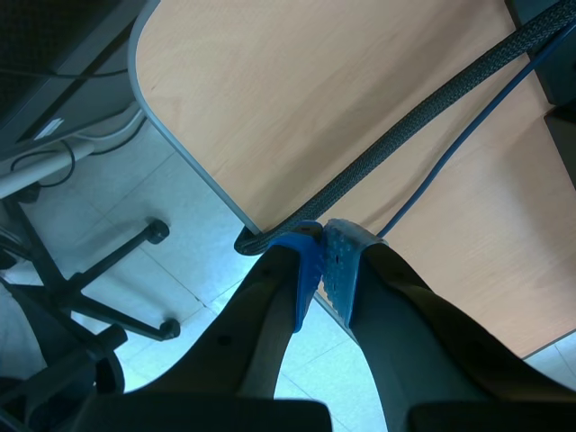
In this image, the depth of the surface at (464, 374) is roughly 5.9 cm.
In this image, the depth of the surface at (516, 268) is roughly 31.8 cm.
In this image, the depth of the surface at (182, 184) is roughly 103.0 cm.
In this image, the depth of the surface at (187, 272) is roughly 115.6 cm.
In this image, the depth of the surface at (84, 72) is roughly 47.3 cm.
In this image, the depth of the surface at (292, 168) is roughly 28.1 cm.
